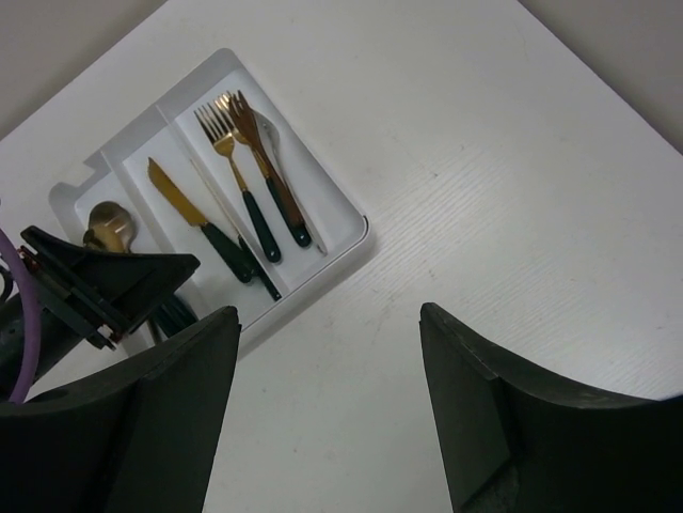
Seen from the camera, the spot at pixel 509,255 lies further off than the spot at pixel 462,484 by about 28.6 centimetres.
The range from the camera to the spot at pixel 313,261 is 41.6 centimetres.
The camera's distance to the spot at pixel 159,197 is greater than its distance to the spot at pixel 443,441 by 34.6 centimetres.
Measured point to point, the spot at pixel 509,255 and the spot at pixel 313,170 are 20.8 centimetres apart.
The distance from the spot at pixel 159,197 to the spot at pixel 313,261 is 19.4 centimetres.
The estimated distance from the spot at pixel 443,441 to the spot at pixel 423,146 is 34.4 centimetres.
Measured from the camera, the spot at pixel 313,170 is 43.1 centimetres away.
